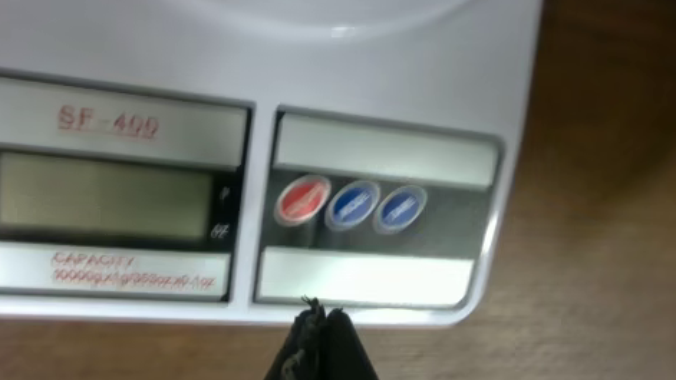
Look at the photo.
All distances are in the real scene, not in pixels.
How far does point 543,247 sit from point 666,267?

6.0 cm.

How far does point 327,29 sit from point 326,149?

3.3 cm.

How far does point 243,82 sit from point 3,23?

5.5 cm.

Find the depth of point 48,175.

11.2 cm.

